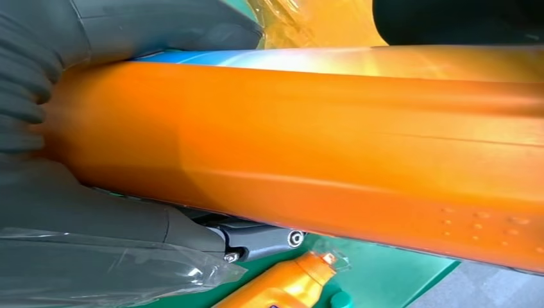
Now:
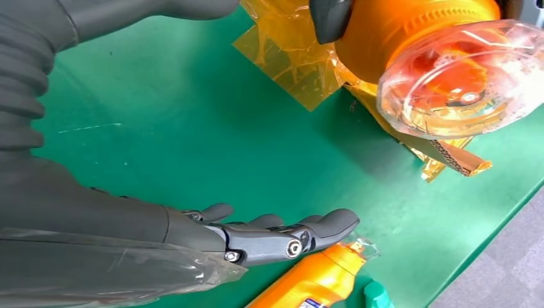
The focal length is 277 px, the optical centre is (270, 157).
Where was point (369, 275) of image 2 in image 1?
[338, 285]
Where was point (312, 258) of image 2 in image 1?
[284, 266]
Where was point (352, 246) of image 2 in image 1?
[325, 257]
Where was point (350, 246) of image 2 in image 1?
[323, 257]
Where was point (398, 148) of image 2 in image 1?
hidden
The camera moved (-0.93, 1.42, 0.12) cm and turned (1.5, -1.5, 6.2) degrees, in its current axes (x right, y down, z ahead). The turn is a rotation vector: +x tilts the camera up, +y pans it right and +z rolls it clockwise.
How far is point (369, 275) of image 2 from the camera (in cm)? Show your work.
In image 1: (338, 285)
Lens distortion: small
Without the rotation = (338, 285) rotated by (-1.5, 1.5, -6.2) degrees = (361, 286)
Disparity in y = 286 − 275 = 11 px
Pixels from centre = 286 − 157 = 129 px
Depth = (focal length × move down − pixels from centre × move ahead) ÷ disparity = (277 × 1.42 − 129 × 0.12) ÷ 11 = (393.34 − 15.48) ÷ 11 = 377.86 ÷ 11 = 34.4 cm
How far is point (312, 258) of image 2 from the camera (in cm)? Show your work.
In image 1: (284, 266)
Lens distortion: small
Without the rotation = (284, 266) rotated by (-1.5, 1.5, -6.2) degrees = (304, 272)
Disparity in y = 272 − 258 = 14 px
Pixels from centre = 272 − 157 = 115 px
Depth = (focal length × move down − pixels from centre × move ahead) ÷ disparity = (277 × 1.42 − 115 × 0.12) ÷ 14 = (393.34 − 13.8) ÷ 14 = 379.54 ÷ 14 = 27.1 cm
